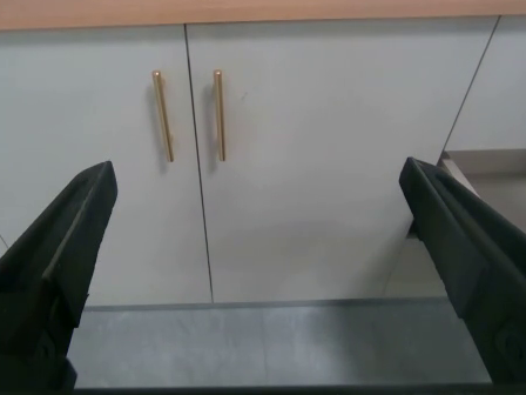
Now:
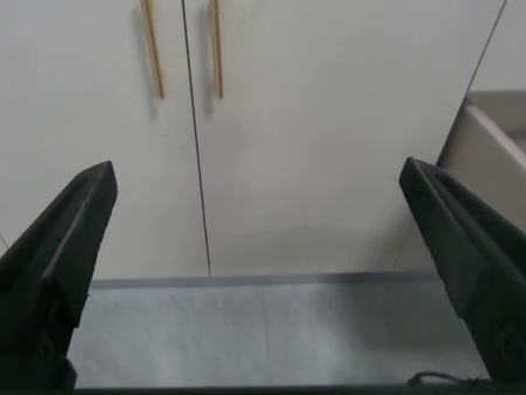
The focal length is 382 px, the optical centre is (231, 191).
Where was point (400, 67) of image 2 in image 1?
[383, 131]
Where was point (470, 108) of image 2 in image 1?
[445, 161]
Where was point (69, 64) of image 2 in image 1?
[90, 131]
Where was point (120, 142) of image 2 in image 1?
[133, 193]
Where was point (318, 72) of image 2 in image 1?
[310, 135]
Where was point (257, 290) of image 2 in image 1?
[256, 313]
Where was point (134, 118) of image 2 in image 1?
[146, 173]
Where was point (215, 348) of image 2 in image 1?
[217, 368]
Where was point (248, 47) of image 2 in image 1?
[248, 116]
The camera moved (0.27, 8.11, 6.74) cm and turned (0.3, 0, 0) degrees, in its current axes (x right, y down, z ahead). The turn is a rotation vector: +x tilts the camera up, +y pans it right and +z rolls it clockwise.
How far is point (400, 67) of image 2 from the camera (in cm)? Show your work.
Same point in image 1: (383, 131)
Lens distortion: small
With the camera's turn undone = (383, 131) rotated by (-0.3, 0, 0) degrees = (383, 133)
Disparity in y = 133 - 67 = 66 px
Pixels from centre = 133 - 191 = -58 px
Depth = (focal length * move down - pixels from centre * move ahead) / disparity = (382 * 8.11 - (-58) * 6.74) / 66 = (3098.02 - (-390.92)) / 66 = 3488.94 / 66 = 52.9 cm
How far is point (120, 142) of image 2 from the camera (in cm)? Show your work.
Same point in image 1: (133, 193)
Lens distortion: small
With the camera's turn undone = (133, 193) rotated by (-0.3, 0, 0) degrees = (133, 195)
Disparity in y = 195 - 142 = 53 px
Pixels from centre = 195 - 191 = 4 px
Depth = (focal length * move down - pixels from centre * move ahead) / disparity = (382 * 8.11 - 4 * 6.74) / 53 = (3098.02 - 26.96) / 53 = 3071.06 / 53 = 57.9 cm
